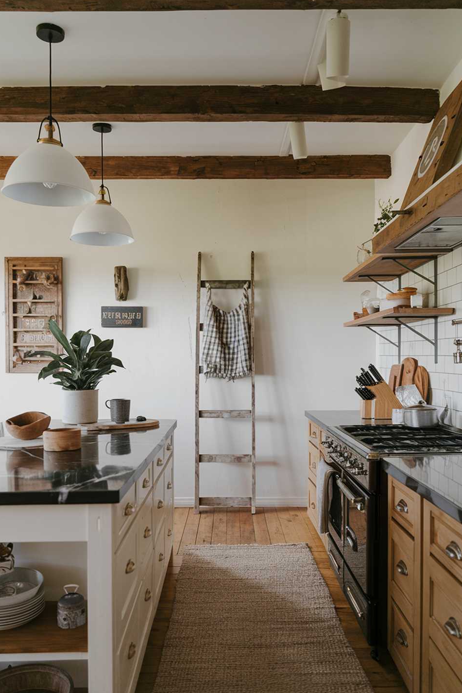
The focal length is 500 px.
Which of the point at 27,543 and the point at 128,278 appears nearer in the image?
the point at 27,543

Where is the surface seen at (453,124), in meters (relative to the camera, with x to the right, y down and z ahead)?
(1.16, -1.16, 2.61)

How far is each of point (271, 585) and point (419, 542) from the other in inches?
52.3

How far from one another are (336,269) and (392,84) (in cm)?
158

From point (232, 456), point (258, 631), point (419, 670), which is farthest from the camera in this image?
point (232, 456)

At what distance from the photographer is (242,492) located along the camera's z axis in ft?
13.9

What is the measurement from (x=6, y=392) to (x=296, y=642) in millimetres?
3114

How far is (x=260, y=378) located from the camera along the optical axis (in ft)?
13.9

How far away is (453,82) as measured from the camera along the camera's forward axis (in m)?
2.76

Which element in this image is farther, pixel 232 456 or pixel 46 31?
pixel 232 456

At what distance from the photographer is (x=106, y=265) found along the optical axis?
424cm

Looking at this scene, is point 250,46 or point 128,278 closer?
point 250,46

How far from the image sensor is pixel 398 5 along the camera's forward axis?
207 cm

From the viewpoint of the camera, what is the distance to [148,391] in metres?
4.24

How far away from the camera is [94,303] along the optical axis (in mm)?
4239

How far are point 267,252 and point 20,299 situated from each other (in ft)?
6.97

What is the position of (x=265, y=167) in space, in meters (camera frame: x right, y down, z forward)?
(0.28, -1.43, 4.02)

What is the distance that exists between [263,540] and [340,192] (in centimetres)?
287

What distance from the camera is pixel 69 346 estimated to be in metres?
2.36

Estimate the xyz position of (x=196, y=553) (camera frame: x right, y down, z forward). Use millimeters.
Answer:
(-219, 1337, 3205)

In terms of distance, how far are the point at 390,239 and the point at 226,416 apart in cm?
214

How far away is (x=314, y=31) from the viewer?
7.99ft

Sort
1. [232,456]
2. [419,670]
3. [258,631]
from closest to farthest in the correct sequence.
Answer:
[419,670], [258,631], [232,456]
